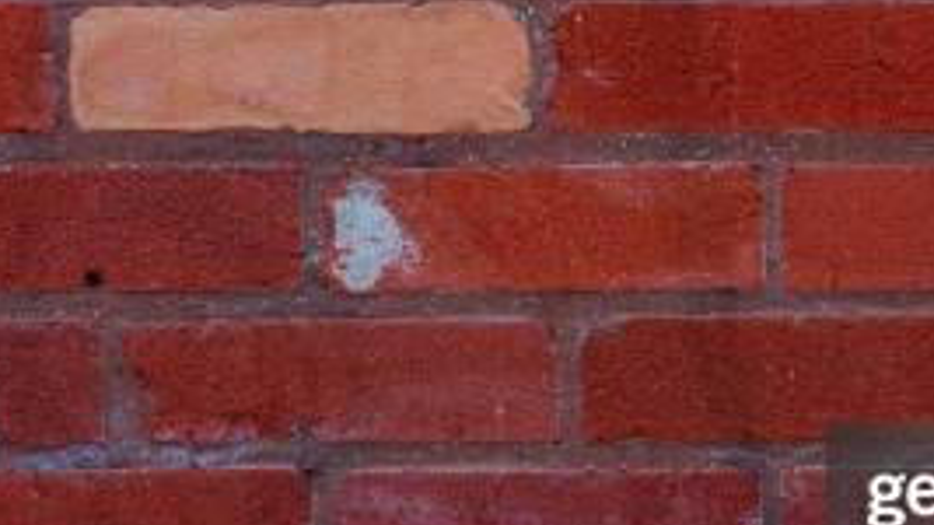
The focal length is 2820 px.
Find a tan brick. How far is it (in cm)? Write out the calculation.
Position in the image: (302, 68)
Edges: (71, 71), (526, 68)
Apparent size = √((526 - 71)² + (71 - 68)²) = 455 px
Real size ≈ 20.9 cm
Depth = focal length · real size / apparent size = 2820 · 20.9 / 455 = 129.5 cm
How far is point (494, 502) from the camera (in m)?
1.309
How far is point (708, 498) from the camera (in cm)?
130.9
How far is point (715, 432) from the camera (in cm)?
130.7
